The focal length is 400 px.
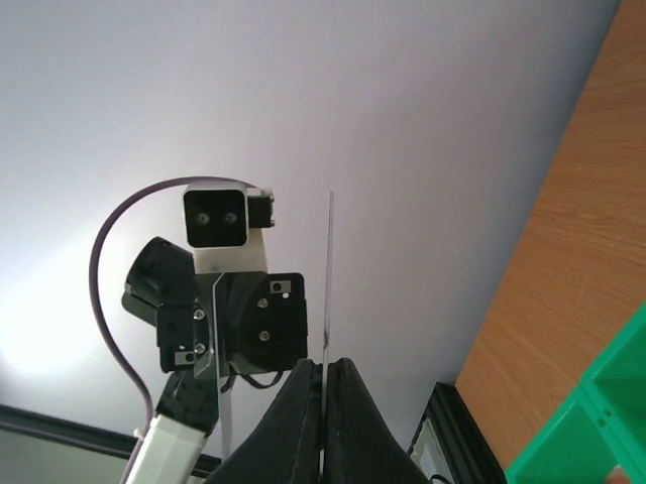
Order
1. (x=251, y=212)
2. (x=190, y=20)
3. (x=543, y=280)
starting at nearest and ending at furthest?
(x=251, y=212) → (x=543, y=280) → (x=190, y=20)

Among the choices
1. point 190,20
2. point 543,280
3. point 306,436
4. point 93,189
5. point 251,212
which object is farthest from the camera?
point 93,189

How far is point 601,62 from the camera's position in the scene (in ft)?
1.689

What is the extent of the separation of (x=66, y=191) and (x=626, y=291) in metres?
0.787

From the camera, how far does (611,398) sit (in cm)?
27.4

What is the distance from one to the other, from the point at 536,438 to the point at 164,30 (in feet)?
2.295

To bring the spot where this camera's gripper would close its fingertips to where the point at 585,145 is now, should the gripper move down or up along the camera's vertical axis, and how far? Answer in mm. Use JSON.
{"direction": "up", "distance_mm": 153}

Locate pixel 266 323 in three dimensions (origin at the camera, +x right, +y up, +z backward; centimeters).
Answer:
(-3.8, -5.7, -27.0)

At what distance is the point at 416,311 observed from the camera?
2.309 ft

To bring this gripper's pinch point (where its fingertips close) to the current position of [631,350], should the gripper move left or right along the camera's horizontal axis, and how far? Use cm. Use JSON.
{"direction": "right", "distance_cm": 21.6}

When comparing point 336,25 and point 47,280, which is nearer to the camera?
point 336,25

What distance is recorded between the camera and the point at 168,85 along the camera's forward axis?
2.027ft

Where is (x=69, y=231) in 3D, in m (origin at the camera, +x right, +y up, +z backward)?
(-0.437, 0.015, -0.674)

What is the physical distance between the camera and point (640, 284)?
1.190 feet

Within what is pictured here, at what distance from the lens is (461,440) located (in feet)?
1.904

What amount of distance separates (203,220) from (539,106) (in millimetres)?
583

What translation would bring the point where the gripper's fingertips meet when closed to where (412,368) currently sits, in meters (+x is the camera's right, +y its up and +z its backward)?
(0.165, -0.206, -0.636)

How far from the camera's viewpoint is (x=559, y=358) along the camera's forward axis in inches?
17.10

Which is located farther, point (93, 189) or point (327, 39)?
point (93, 189)

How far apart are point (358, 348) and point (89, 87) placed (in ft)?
2.062

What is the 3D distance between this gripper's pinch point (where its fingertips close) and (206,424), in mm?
314

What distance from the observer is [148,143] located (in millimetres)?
639

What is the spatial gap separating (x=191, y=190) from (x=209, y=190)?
0.038 ft

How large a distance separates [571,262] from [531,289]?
0.073 meters

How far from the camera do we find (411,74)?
0.612 m

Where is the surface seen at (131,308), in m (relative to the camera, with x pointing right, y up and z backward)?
(-0.166, -0.059, -0.341)
